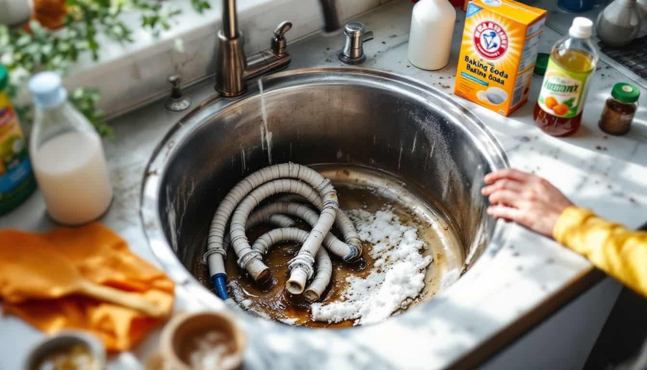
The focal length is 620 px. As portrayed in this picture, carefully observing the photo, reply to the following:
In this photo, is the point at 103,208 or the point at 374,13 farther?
the point at 374,13

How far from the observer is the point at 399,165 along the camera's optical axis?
4.86 ft

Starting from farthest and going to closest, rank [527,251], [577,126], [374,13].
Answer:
[374,13], [577,126], [527,251]

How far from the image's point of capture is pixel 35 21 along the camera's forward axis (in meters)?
1.05

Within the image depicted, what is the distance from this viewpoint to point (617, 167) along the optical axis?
3.92ft

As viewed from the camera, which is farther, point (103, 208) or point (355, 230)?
point (355, 230)

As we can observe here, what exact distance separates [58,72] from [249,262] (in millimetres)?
506

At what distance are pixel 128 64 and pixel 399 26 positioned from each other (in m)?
0.68

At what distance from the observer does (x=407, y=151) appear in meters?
1.45

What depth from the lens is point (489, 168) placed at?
1.23 metres

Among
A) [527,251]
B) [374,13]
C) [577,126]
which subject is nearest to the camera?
[527,251]

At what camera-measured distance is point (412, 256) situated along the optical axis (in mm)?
1322

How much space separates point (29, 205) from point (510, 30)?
92 cm

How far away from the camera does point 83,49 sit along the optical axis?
1.06m

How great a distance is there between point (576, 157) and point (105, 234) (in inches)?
34.7

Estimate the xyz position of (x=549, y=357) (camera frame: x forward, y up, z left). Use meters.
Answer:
(1.18, -0.33, -0.43)

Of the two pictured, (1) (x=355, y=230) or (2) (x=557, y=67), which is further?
(1) (x=355, y=230)

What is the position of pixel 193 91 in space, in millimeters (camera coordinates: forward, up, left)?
(1311, 197, 275)

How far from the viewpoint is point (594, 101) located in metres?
1.34

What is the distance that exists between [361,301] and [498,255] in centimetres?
32

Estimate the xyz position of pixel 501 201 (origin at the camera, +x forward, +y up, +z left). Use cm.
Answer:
(113, -3, -32)

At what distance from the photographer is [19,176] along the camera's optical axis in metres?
1.01

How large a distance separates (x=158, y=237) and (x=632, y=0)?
3.86 feet
